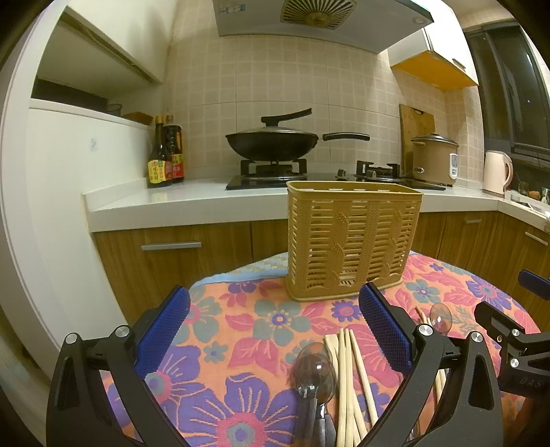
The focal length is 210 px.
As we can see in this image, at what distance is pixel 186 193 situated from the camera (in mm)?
470

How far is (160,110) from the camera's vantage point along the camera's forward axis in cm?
76.9

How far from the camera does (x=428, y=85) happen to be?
2.915 feet

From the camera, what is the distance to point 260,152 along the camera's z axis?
1.991ft

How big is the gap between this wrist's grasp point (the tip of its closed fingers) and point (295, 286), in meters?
0.14

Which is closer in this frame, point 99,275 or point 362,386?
point 362,386

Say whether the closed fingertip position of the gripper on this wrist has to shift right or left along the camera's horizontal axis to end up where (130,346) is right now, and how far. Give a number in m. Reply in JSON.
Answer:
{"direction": "left", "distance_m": 0.053}

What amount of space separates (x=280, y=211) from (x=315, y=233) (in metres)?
0.18

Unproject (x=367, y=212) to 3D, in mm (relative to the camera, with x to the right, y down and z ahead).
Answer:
(108, -18, 229)

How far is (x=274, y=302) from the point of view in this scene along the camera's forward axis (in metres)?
0.27

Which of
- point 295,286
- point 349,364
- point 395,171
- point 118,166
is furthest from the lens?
point 395,171

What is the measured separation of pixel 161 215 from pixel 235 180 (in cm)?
28.4

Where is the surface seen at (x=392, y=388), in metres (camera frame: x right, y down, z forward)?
(0.108, 0.147, 0.129)

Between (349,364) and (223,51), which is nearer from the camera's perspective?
(349,364)

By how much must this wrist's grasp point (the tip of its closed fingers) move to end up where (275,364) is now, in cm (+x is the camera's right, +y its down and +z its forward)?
(0.1, 9.7, 4.3)

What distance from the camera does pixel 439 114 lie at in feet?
3.15

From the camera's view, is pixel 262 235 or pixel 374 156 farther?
pixel 374 156

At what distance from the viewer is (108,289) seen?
41.2 centimetres

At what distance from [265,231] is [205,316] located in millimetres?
238

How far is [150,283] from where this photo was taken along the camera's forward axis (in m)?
0.44

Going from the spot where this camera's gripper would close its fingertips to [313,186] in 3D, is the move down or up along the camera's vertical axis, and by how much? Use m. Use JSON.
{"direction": "up", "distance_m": 0.092}

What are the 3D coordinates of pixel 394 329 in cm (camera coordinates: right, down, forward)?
(4.8, 4.0, 6.7)

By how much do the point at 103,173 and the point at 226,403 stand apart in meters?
0.59

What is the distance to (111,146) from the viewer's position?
1.447 ft

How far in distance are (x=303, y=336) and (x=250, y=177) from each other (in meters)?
0.54

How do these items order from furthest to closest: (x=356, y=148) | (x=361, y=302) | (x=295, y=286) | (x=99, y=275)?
(x=356, y=148), (x=99, y=275), (x=295, y=286), (x=361, y=302)

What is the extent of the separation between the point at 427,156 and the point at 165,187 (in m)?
1.13
